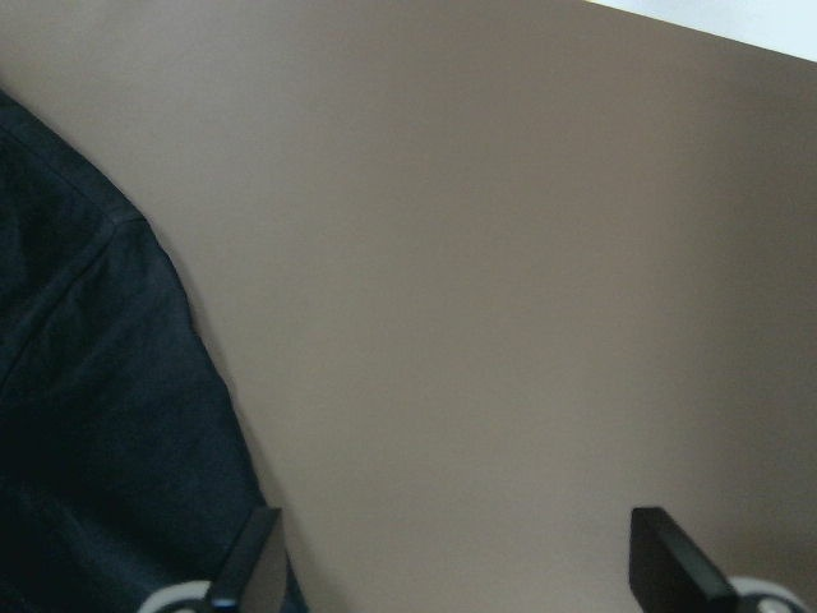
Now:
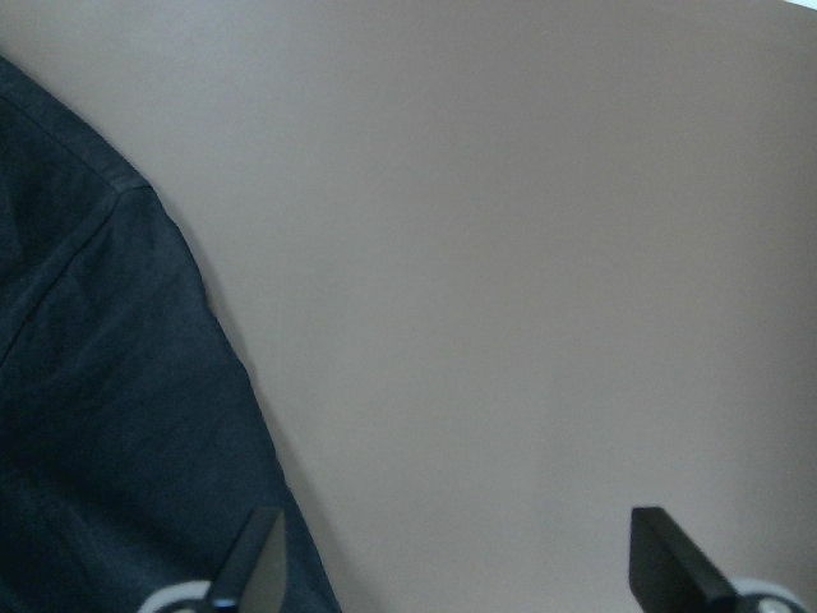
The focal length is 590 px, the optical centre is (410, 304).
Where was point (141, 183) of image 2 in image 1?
[135, 215]
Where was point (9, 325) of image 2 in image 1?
[14, 343]
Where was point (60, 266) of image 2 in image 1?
[61, 290]
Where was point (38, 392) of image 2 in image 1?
[39, 404]
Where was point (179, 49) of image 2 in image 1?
[174, 92]
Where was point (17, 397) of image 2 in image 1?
[19, 409]
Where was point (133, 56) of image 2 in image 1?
[132, 99]
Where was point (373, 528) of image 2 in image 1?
[338, 530]
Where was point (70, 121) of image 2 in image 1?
[74, 159]
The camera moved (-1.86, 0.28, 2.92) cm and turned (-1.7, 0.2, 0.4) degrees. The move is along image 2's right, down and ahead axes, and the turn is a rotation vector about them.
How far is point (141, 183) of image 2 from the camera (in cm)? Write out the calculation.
Match in image 1: (135, 215)
Lens distortion: small
With the camera's turn undone = (135, 215) rotated by (1.7, -0.2, -0.4) degrees = (130, 199)
Disparity in y = 199 - 183 = 16 px
Pixels from centre = 199 - 304 = -105 px
Depth = (focal length * move down - pixels from centre * move ahead) / disparity = (590 * 0.28 - (-105) * 2.92) / 16 = (165.2 - (-306.6)) / 16 = 471.8 / 16 = 29.5 cm
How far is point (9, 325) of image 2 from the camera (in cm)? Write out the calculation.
Match in image 1: (14, 343)
Lens distortion: small
With the camera's turn undone = (14, 343) rotated by (1.7, -0.2, -0.4) degrees = (12, 328)
Disparity in x = 12 - 9 = 3 px, too small to triangulate
Depth by eye ~ 26.8 cm
